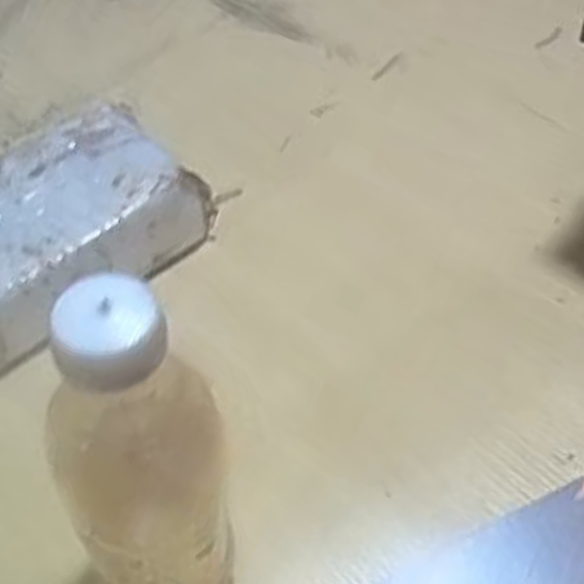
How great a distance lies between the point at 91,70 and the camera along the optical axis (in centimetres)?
76.7

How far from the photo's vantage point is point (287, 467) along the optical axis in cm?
51.7

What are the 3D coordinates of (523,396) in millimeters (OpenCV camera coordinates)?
(130, 59, 541)

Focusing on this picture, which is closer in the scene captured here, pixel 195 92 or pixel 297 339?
pixel 297 339

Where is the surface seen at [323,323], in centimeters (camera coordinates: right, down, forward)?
(1.9, 2.0, 59.1)

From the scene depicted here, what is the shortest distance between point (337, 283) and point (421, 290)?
5.3 cm

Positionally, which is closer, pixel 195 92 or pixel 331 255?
pixel 331 255

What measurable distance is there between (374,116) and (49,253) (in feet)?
0.895

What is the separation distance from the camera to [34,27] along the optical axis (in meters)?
0.809

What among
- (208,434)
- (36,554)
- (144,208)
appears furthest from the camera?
(144,208)

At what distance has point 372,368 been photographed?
22.14 inches

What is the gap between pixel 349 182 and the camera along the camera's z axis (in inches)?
26.32

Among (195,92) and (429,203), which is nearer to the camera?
(429,203)

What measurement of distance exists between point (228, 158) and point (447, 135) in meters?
0.157

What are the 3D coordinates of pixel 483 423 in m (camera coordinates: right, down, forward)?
(0.106, 0.073, 0.533)

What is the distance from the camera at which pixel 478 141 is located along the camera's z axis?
686mm

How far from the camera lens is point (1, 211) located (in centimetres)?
57.2

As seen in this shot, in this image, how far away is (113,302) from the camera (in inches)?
12.78

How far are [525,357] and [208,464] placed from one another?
0.236 metres

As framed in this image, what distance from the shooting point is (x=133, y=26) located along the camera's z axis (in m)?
0.794

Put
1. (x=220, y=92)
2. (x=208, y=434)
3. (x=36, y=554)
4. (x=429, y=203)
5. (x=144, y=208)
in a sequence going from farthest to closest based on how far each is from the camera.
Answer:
(x=220, y=92) > (x=429, y=203) > (x=144, y=208) > (x=36, y=554) > (x=208, y=434)

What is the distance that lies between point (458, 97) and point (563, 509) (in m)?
0.490

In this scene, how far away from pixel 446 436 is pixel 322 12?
409 mm
